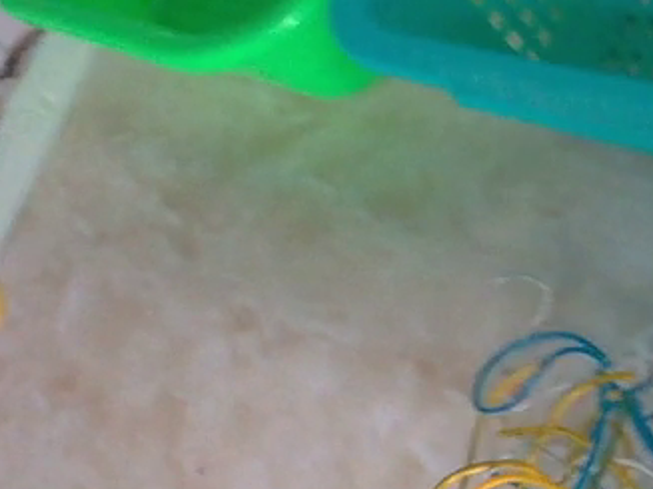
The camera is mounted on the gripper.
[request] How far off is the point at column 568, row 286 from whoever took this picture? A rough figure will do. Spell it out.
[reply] twenty-nine centimetres
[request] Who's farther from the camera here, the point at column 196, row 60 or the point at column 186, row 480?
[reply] the point at column 186, row 480
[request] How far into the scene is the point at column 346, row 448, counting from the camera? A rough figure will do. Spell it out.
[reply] thirty-one centimetres
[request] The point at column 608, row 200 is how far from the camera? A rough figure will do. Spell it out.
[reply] thirty centimetres
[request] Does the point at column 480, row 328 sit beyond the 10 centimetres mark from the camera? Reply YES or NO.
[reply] YES
